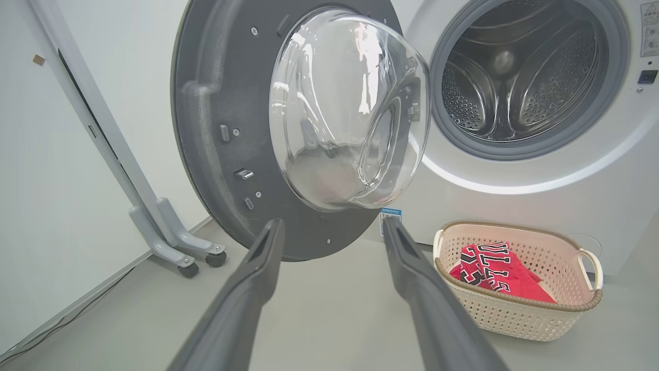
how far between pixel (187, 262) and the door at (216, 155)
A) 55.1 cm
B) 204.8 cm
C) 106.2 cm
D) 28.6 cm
A) 55.1 cm
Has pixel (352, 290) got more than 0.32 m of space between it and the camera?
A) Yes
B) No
A) Yes
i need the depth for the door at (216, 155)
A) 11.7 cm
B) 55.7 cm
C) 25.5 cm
C) 25.5 cm
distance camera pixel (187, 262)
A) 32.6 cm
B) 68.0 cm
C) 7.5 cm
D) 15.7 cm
B) 68.0 cm
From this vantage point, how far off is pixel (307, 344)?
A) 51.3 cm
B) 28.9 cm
A) 51.3 cm
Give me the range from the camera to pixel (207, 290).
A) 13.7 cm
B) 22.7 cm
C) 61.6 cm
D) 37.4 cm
C) 61.6 cm
